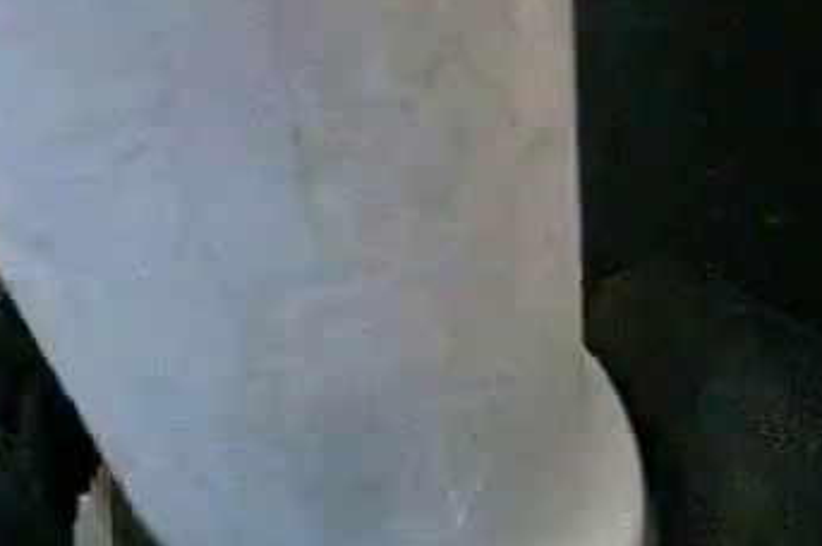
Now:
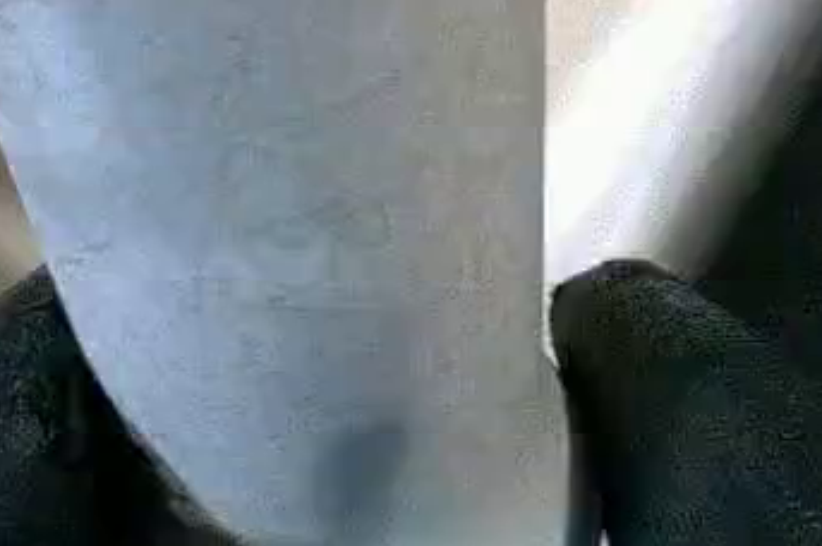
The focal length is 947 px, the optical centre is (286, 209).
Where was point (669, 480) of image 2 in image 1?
on the gripper
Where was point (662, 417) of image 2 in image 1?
on the gripper
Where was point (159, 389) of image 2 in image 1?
moved
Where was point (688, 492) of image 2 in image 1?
on the gripper
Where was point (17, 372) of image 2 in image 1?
on the gripper
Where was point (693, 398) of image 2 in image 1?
on the gripper
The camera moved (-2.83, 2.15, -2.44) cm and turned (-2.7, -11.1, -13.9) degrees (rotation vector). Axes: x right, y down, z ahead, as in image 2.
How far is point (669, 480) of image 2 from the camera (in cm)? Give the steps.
Match in image 1: it moves with the camera, so can't triangulate
Estimated depth ~ 7.5 cm
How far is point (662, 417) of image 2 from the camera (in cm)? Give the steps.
Match in image 1: it moves with the camera, so can't triangulate
Estimated depth ~ 7.7 cm
